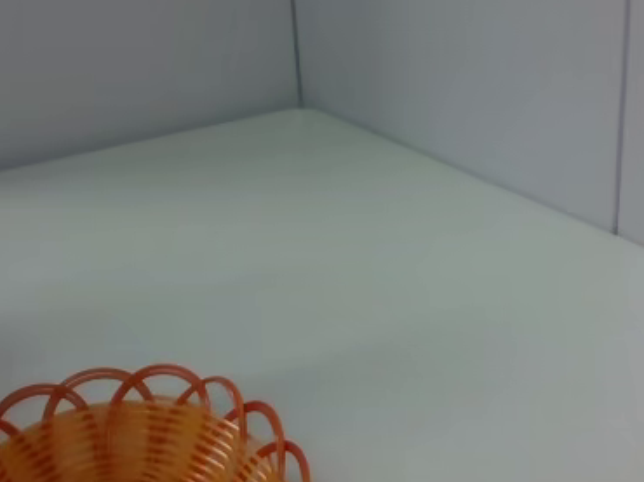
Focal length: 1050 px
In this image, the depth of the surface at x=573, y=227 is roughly 0.635 m.
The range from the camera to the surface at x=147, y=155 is 0.837 m.
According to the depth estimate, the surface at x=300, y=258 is 0.623 m from the camera.
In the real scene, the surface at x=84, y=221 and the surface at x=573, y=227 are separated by 0.318 m, point to point.
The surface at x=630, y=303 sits 0.539 m from the camera.
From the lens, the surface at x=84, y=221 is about 0.707 m away.
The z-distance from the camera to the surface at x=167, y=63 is 0.875 m.
